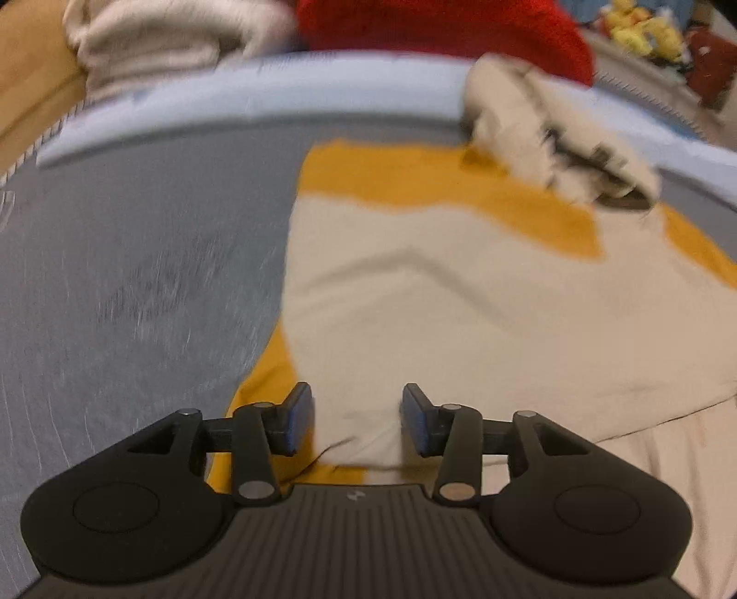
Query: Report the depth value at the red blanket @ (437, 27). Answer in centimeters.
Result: It's about 43.3 cm away.
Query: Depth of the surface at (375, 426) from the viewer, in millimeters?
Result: 180 mm or so.
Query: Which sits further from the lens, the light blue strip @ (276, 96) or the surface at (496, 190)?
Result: Farther: the light blue strip @ (276, 96)
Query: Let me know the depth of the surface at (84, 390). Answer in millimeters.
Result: The surface at (84, 390) sits about 197 mm away.
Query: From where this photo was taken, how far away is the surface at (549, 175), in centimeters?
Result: I'd estimate 29.2 cm.
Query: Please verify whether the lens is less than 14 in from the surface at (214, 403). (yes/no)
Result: yes
